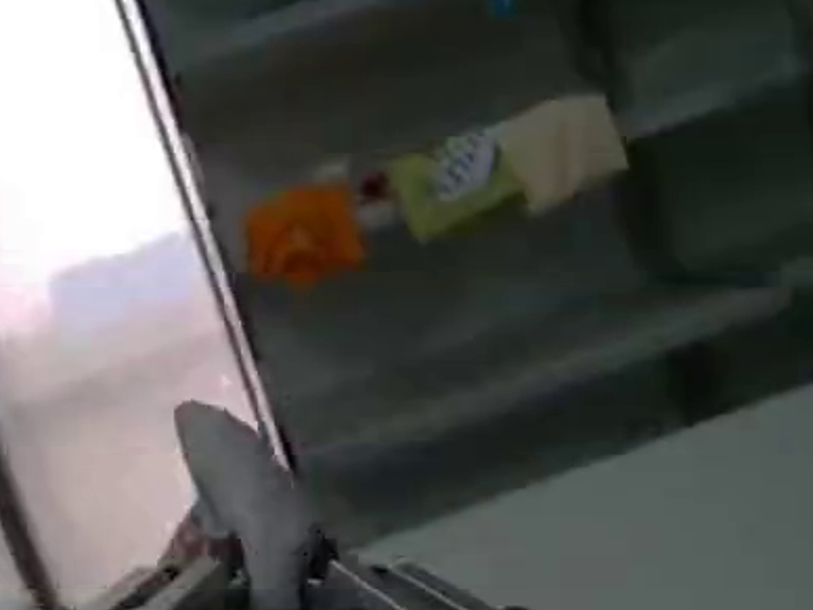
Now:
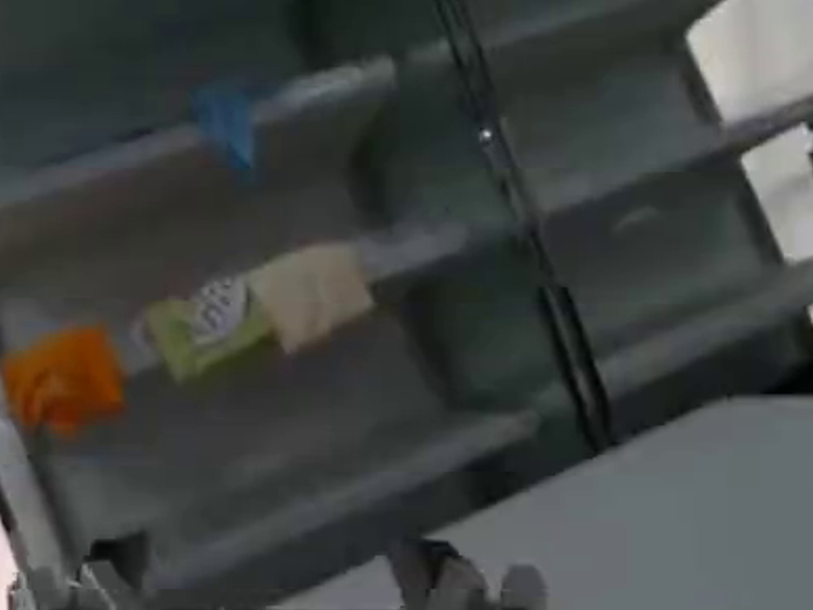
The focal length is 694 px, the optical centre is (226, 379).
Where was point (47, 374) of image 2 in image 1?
[291, 228]
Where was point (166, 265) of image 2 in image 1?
[369, 121]
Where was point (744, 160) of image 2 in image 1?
out of view
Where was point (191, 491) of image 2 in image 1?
[383, 357]
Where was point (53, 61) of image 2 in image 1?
out of view
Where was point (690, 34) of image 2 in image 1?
out of view
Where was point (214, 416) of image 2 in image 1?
[411, 282]
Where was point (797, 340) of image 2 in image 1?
out of view
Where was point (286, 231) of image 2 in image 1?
[497, 86]
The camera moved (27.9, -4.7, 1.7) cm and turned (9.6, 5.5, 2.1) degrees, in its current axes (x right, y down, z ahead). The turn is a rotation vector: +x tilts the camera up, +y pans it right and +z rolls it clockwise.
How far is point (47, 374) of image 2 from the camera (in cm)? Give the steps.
Same point in image 1: (291, 228)
Lens distortion: small
Corrected for the turn = (291, 228) rotated by (-9.6, -5.5, -2.1) degrees = (220, 346)
Parallax in x = 220 - 47 = 173 px
Pixels from centre = 220 - 226 = -6 px
Depth = (focal length · move right - pixels from centre · move ahead) / parallax = (694 · 27.9 - (-6) · 1.7) / 173 = (19362.6 - (-10.2)) / 173 = 19372.8 / 173 = 112.0 cm
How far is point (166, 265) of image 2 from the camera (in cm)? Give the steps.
Same point in image 1: (369, 121)
Lens distortion: small
Corrected for the turn = (369, 121) rotated by (-9.6, -5.5, -2.1) degrees = (289, 246)
Parallax in x = 289 - 166 = 123 px
Pixels from centre = 289 - 226 = 63 px
Depth = (focal length · move right - pixels from centre · move ahead) / parallax = (694 · 27.9 - 63 · 1.7) / 123 = (19362.6 - 107.1) / 123 = 19255.5 / 123 = 156.5 cm
